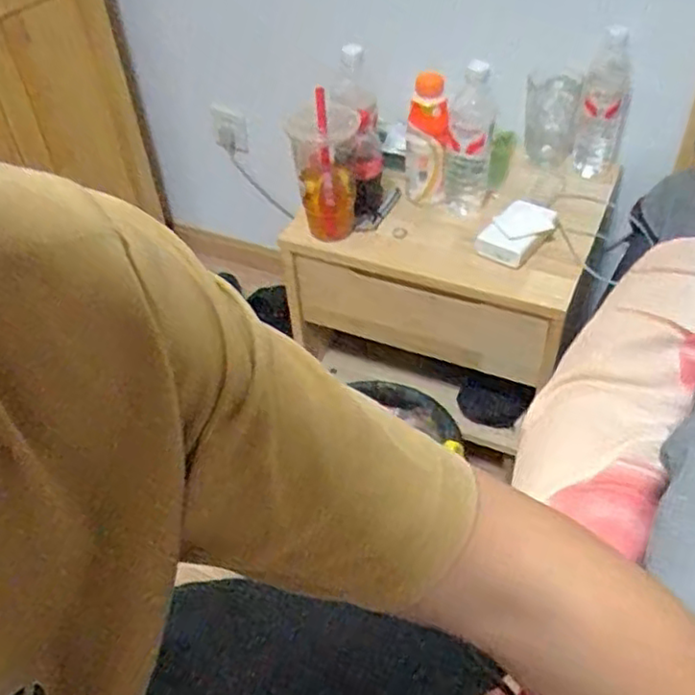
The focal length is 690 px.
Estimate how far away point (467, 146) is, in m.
0.972
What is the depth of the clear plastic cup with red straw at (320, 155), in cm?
99.6
